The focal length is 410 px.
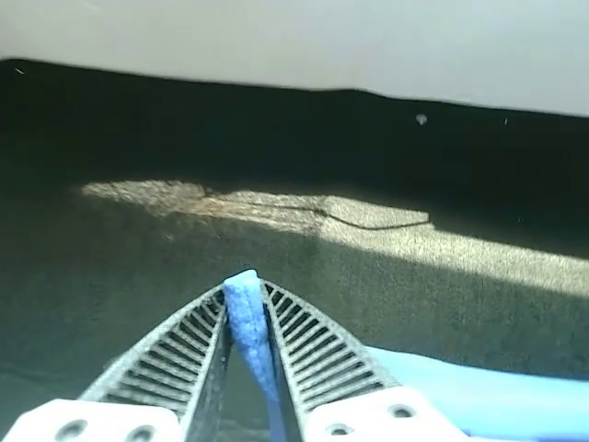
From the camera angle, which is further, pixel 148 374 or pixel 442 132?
pixel 442 132

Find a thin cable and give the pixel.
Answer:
[370, 228]

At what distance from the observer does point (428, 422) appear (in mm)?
73

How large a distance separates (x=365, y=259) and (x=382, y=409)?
279mm

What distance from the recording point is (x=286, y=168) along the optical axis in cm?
37.5

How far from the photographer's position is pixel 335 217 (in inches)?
14.40

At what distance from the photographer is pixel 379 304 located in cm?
33.2

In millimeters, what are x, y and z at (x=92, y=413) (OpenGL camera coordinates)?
(-35, -33, -71)

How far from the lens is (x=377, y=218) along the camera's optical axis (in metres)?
0.362

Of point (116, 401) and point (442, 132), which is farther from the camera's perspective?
point (442, 132)

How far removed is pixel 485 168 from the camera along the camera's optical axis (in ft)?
1.195

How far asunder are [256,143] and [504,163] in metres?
0.221

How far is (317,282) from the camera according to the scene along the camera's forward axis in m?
0.345

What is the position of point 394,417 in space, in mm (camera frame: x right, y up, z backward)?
(18, -36, -75)

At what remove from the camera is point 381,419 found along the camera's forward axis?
0.242ft

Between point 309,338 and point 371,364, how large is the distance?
0.016 meters

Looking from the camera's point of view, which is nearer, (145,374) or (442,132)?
(145,374)

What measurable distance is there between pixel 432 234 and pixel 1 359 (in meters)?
0.356
